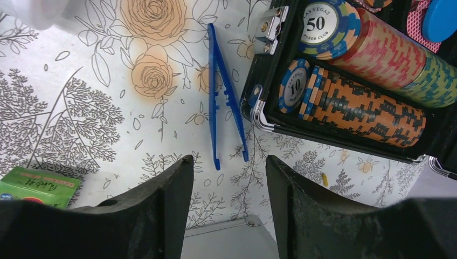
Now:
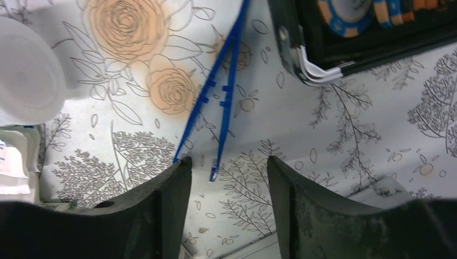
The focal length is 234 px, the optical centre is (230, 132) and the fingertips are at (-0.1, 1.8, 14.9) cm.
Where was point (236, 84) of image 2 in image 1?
[201, 102]
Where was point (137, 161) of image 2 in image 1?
[76, 115]
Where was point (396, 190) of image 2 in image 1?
[258, 224]
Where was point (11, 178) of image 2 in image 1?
out of view
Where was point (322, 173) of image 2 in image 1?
[218, 195]
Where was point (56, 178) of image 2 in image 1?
out of view
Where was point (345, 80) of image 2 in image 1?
[262, 137]
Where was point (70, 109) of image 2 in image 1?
[45, 31]
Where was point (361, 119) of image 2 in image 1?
[259, 167]
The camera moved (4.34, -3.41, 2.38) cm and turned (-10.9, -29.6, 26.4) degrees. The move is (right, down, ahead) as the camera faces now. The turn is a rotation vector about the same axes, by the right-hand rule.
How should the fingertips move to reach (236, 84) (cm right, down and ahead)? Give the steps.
Same point in image 1: (201, 102)
Lens distortion: small
Without the rotation = (201, 102) rotated by (10.9, 29.6, -26.4) degrees = (301, 41)
Disparity in x = 301 − 236 = 65 px
Pixels from centre = 301 − 230 = 71 px
Depth = (focal length × move right − pixels from centre × move ahead) ÷ disparity = (234 × 4.34 − 71 × 2.38) ÷ 65 = (1015.56 − 168.98) ÷ 65 = 846.58 ÷ 65 = 13.0 cm
Right of the camera = (x − centre x) × depth ÷ focal length = (236 − 230) × 13.0 ÷ 234 = 0.3 cm
Down from the camera = (y − centre y) × depth ÷ focal length = (84 − 132) × 13.0 ÷ 234 = -2.7 cm
From the fingertips = (right, down, depth) − fingertips = (0.3, -2.7, 13.0) − (-0.1, 1.8, 14.9) = (0.4, -4.5, -1.9) cm
Is that point where the fingertips would close? no
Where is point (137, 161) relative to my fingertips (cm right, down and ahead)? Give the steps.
Same point in image 1: (76, 115)
Lens distortion: small
Without the rotation = (76, 115) rotated by (10.9, 29.6, -26.4) degrees = (208, 111)
Disparity in x = 208 − 137 = 71 px
Pixels from centre = 208 − 230 = -22 px
Depth = (focal length × move right − pixels from centre × move ahead) ÷ disparity = (234 × 4.34 − (-22) × 2.38) ÷ 71 = (1015.56 − (-52.36)) ÷ 71 = 1067.92 ÷ 71 = 15.0 cm
Right of the camera = (x − centre x) × depth ÷ focal length = (137 − 230) × 15.0 ÷ 234 = -6.0 cm
Down from the camera = (y − centre y) × depth ÷ focal length = (161 − 132) × 15.0 ÷ 234 = 1.9 cm
From the fingertips = (right, down, depth) − fingertips = (-6.0, 1.9, 15.0) − (-0.1, 1.8, 14.9) = (-5.9, 0.1, 0.1) cm
Is that point where the fingertips would close? no
